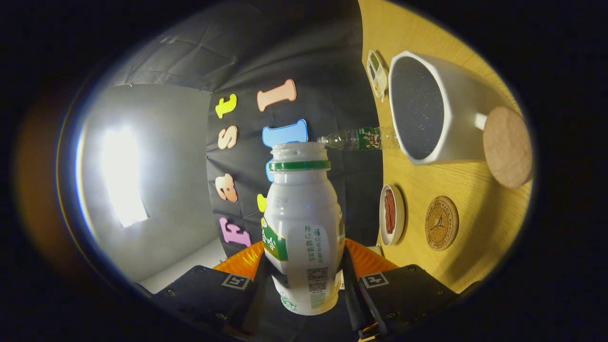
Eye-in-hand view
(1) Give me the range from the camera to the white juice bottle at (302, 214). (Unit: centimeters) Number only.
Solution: 9
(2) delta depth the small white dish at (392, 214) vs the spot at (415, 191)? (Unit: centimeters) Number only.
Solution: 10
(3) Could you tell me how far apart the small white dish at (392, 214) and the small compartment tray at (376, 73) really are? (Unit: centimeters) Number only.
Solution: 51
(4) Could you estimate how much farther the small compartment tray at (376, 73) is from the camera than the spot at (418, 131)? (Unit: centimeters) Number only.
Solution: 27
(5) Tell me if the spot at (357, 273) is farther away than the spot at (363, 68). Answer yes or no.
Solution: No.
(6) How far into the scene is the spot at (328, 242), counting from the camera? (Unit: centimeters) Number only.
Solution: 9
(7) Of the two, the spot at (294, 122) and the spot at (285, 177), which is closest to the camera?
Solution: spot at (285, 177)
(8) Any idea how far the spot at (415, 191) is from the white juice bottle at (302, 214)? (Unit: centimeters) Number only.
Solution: 29
